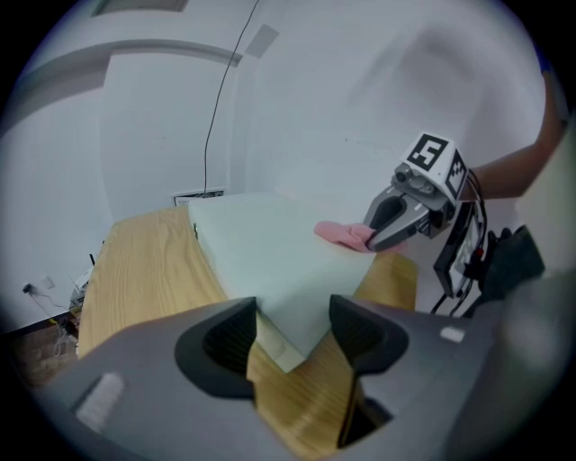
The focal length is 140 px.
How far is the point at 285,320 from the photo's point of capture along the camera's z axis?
0.285ft

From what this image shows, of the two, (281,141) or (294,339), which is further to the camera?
(281,141)

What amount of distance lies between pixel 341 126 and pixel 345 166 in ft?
0.409

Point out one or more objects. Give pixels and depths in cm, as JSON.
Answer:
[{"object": "board", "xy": [270, 251], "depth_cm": 13.2}]

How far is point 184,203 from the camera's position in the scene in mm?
620

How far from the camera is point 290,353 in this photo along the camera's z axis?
75mm

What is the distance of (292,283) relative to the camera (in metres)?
0.110

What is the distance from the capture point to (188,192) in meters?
0.621

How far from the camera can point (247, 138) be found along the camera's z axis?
0.663 metres

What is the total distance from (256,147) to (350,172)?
0.511m

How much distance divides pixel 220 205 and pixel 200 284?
135 millimetres

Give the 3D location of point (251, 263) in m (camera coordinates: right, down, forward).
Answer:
(-0.035, 0.030, 0.119)

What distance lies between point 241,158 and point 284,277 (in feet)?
2.615

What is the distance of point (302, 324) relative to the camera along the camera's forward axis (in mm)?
86

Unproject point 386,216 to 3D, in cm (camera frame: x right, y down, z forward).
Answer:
(16.2, -2.3, 20.2)

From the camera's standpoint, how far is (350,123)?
0.316 metres

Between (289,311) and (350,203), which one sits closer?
(289,311)

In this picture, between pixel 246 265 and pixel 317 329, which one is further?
pixel 246 265
